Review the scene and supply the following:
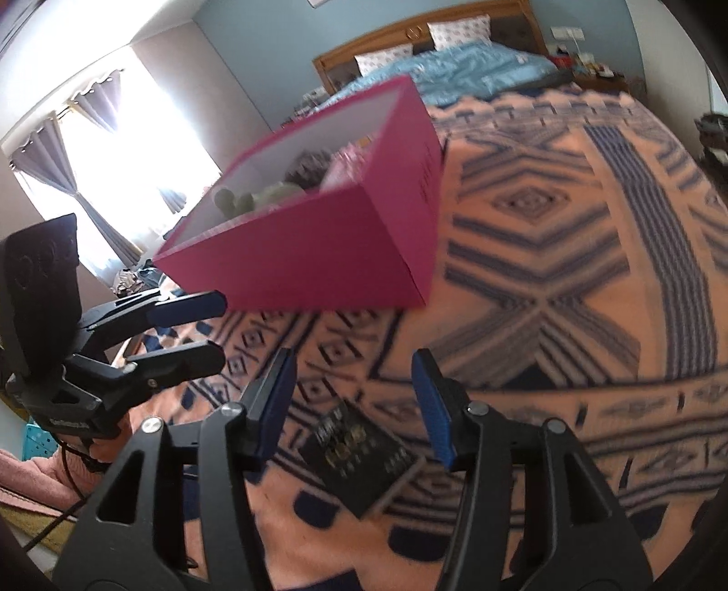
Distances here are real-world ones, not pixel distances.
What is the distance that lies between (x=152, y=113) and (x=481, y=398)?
286.6cm

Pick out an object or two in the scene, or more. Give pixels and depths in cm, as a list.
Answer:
- wide bed (569,218): 16.3 cm

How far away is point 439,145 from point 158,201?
2.53 metres

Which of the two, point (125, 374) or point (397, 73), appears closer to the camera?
point (125, 374)

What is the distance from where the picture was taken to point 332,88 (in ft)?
6.15

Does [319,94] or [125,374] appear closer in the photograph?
[125,374]

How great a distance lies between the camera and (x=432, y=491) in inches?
4.41

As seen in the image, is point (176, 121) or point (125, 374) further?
point (176, 121)

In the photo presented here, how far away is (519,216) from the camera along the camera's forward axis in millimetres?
190

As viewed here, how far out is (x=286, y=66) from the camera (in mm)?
1888

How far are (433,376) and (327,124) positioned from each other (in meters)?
0.33

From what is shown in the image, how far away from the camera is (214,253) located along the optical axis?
0.20 m

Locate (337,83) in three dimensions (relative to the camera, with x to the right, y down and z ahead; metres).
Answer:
(-0.128, -1.634, 1.821)

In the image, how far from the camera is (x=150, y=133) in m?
1.70

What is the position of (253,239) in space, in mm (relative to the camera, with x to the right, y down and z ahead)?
(-64, -31, 171)

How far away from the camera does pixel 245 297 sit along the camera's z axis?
0.835 feet

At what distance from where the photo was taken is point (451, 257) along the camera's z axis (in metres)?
0.20

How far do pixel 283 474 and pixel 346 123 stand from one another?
368 millimetres
